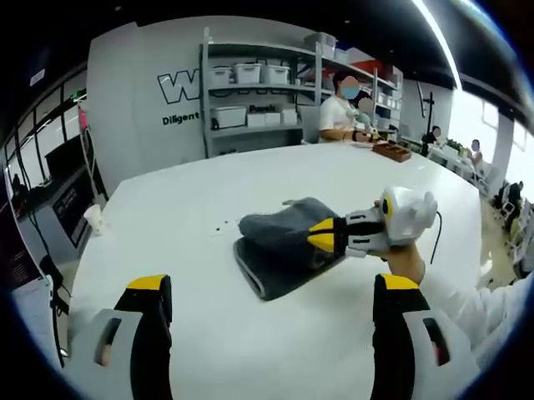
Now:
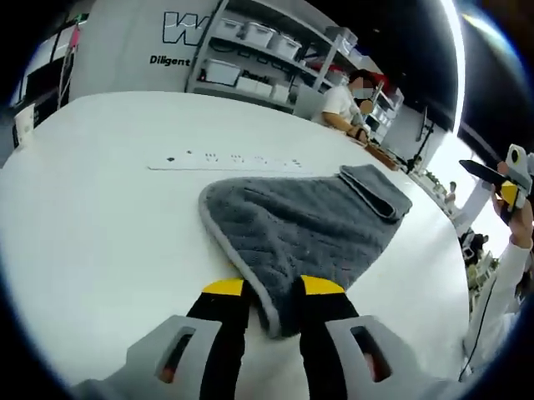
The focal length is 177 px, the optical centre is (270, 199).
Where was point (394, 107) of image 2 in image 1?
[396, 87]
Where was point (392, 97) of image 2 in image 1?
[391, 78]
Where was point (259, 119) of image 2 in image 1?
[267, 170]
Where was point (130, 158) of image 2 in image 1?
[196, 233]
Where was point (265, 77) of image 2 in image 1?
[270, 105]
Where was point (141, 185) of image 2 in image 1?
[208, 246]
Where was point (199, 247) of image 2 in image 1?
[239, 267]
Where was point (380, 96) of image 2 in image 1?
[379, 82]
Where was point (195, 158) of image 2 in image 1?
[230, 224]
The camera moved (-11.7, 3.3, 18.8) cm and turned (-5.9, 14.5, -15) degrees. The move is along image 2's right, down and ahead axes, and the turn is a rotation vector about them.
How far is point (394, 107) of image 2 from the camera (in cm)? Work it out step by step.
Same point in image 1: (396, 87)
Lens distortion: too large to triangulate
Depth by eye ≈ 317.6 cm
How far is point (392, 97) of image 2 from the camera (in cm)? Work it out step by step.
Same point in image 1: (391, 78)
Lens distortion: too large to triangulate
Depth by eye ≈ 319.8 cm
